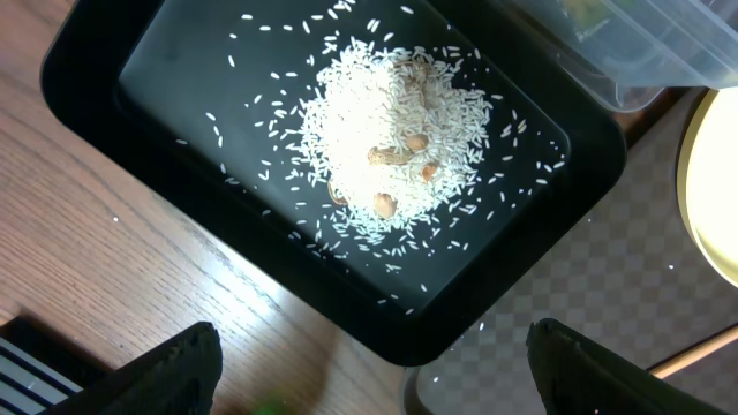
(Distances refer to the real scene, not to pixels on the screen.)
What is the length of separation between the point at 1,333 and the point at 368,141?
0.947 feet

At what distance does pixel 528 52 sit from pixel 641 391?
0.611 feet

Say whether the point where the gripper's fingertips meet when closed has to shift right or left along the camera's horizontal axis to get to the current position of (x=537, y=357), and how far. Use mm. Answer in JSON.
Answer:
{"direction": "right", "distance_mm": 41}

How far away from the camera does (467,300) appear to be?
0.793 feet

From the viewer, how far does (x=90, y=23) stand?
194 mm

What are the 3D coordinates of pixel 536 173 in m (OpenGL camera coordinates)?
(0.105, 0.022, -0.238)

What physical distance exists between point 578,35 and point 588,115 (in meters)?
0.045

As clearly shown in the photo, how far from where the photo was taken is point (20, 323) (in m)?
0.272

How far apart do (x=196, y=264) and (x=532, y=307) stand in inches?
9.36

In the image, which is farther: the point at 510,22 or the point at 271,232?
the point at 271,232

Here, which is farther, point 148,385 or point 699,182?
point 699,182

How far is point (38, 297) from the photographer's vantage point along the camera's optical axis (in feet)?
0.884

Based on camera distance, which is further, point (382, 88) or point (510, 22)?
point (382, 88)

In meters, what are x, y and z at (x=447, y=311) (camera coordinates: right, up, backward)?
(0.051, -0.069, -0.250)

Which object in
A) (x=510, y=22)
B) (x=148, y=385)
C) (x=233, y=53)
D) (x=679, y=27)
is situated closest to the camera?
(x=148, y=385)

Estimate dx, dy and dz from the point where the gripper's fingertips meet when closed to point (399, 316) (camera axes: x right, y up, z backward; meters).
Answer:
(0.020, -0.043, -0.170)

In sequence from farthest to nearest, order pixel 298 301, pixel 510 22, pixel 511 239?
pixel 298 301
pixel 511 239
pixel 510 22

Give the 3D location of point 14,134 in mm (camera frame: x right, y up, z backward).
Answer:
(-231, 48, -239)

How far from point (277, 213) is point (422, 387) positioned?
0.169 metres

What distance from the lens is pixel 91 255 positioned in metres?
0.261

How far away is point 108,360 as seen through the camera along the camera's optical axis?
28.3cm

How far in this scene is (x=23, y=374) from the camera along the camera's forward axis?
0.262 meters

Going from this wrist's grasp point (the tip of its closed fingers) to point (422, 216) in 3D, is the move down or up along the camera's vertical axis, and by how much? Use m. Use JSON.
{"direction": "up", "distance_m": 0.029}

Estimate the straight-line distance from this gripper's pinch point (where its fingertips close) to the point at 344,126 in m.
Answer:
0.159

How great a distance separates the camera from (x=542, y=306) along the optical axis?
26.2 centimetres

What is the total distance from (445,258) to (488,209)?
44mm

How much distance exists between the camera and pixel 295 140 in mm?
235
